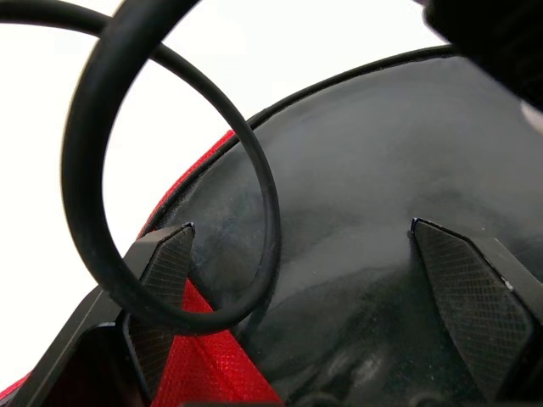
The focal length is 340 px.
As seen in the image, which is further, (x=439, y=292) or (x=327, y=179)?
(x=327, y=179)

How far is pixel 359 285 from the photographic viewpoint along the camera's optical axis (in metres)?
0.10

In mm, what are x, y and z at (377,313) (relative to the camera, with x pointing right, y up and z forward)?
(31, -31, 93)

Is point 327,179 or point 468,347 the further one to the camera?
point 327,179

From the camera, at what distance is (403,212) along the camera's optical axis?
107 millimetres

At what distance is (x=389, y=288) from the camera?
3.77 inches

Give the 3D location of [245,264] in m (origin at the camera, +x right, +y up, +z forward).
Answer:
(-0.007, -0.019, 0.107)

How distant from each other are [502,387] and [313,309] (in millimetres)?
45

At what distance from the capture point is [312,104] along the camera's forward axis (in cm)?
14.6

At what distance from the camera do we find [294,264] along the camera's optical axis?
0.10 metres

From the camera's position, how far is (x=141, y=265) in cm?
6.9

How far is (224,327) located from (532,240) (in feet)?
0.32

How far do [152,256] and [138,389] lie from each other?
0.084ft

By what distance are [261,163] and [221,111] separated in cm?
2.2

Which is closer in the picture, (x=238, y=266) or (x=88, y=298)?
(x=88, y=298)

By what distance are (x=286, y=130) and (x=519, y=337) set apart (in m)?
0.10

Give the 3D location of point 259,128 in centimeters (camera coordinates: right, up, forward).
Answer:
(-0.3, 3.1, 13.7)

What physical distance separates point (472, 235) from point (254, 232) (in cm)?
6.2

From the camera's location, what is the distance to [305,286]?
0.323ft

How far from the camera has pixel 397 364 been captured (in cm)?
8.6

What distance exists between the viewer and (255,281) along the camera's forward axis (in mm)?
99
